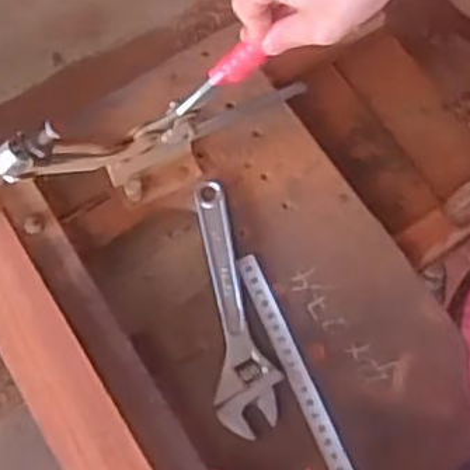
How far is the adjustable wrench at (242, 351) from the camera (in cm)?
64.0
